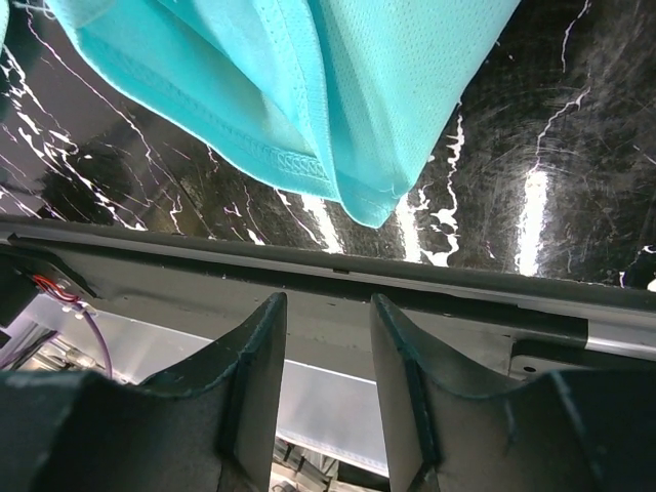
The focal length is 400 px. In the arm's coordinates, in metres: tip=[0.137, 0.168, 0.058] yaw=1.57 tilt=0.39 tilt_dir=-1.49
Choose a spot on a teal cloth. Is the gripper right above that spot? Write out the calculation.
Teal cloth: at (326, 97)
Spot straight below the gripper: (372, 207)
Offset right in the picture ≈ -0.015 m
Offset up in the picture ≈ 0.060 m
Picture right, in the arm's axes = (cos(yaw), sin(yaw)) = (cos(1.57), sin(1.57)) = (0.001, 1.000)
Picture up, in the arm's axes = (-sin(yaw), cos(yaw)) = (-1.000, 0.001)
Move = offset right × picture right + offset up × picture up = -0.015 × (0.001, 1.000) + 0.060 × (-1.000, 0.001) = (-0.060, -0.015) m
Goal = tip + move = (0.137, 0.168) + (-0.060, -0.015) = (0.077, 0.153) m
Length of the move = √((-0.060)² + (-0.015)²) = 0.062 m
Lined up (within 0.02 m)? 0.062 ≥ 0.02, so no
